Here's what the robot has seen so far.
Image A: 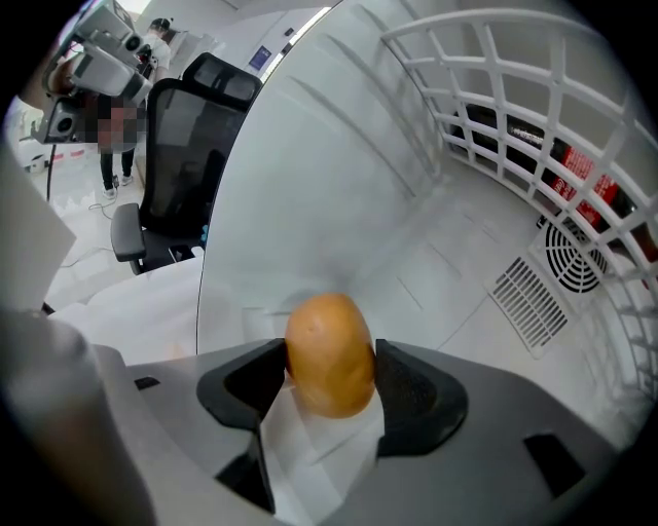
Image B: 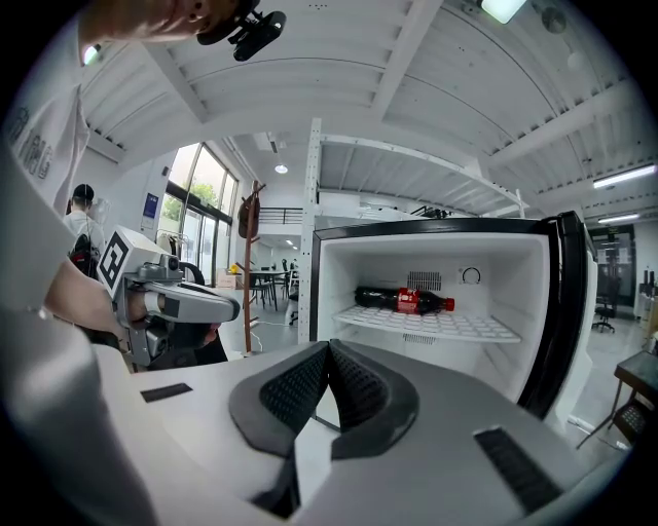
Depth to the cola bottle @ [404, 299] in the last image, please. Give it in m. 0.327 m
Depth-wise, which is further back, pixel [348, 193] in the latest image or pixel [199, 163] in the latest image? pixel [199, 163] in the latest image
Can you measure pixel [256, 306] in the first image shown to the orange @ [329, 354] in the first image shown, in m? 0.089 m
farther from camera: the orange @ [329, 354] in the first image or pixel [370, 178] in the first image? pixel [370, 178] in the first image
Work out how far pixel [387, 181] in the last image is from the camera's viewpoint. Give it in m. 1.058 m
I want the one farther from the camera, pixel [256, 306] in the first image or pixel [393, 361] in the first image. pixel [256, 306] in the first image
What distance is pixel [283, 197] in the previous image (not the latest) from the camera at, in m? 0.113 m
